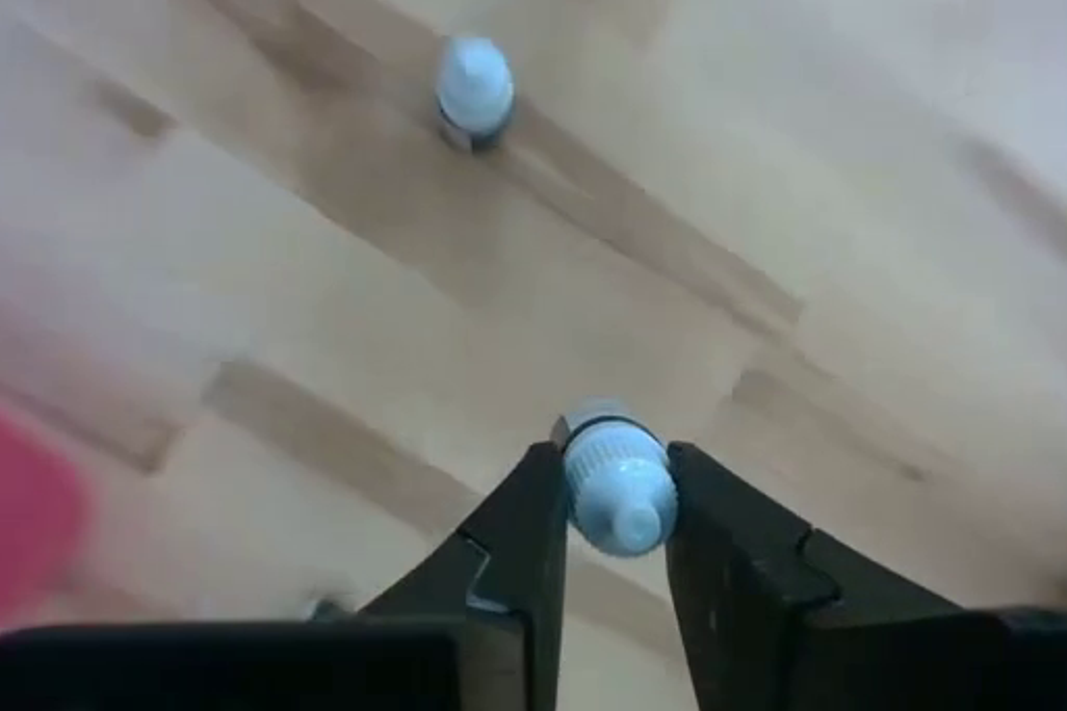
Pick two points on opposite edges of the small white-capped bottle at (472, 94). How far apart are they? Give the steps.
Real span ≈ 1.8 cm
Opposite edges: (437, 94), (512, 94)
Apparent span = 512 − 437 = 75 px
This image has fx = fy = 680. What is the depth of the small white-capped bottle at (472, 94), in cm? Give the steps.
Distance from the camera = focal length × real span / apparent span = 680 × 1.8 / 75 = 16.3 cm
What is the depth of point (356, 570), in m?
0.20
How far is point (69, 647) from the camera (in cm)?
3.4
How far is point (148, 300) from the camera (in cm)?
18.6
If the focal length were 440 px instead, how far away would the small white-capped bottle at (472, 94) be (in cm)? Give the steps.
Distance from the camera = focal length × real span / apparent span = 440 × 1.8 / 75 = 10.6 cm
